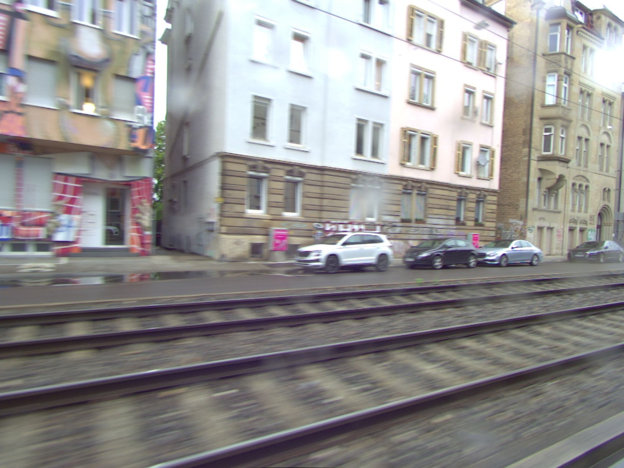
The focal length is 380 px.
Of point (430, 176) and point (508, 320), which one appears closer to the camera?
point (508, 320)

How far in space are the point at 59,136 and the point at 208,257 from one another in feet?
23.7

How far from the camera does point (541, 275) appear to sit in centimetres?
1288

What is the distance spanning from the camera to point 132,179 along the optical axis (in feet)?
53.8

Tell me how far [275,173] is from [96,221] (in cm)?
811

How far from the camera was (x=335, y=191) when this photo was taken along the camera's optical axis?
19.4 m

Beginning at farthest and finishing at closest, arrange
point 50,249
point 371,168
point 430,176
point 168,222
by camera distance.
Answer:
point 168,222, point 430,176, point 371,168, point 50,249

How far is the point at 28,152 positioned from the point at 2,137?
89 centimetres

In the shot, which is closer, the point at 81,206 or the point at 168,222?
the point at 81,206

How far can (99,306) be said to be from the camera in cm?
661

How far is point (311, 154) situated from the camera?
18.8 m

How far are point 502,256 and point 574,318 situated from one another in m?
14.4

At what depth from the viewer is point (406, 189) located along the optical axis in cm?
2242

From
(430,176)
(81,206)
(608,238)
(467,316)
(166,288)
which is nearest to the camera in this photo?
(467,316)

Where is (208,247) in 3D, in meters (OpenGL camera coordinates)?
(-4.79, -0.62, -17.63)

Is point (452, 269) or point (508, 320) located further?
point (452, 269)

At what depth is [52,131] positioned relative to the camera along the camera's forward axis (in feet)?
45.6

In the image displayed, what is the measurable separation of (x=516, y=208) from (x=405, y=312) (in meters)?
25.9

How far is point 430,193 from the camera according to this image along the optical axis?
23109 mm

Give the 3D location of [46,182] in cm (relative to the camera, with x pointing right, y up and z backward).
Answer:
(-1058, 198, -1484)

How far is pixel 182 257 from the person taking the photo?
16565 mm

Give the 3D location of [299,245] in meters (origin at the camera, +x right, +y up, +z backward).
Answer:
(-0.53, -0.46, -15.36)

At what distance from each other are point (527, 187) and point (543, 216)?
3.03 m
